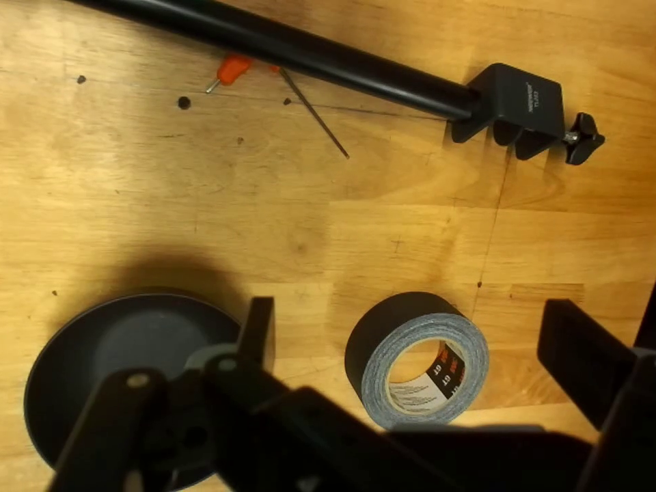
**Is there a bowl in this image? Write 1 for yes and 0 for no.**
1

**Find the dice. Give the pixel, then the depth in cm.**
I can't spot any dice.

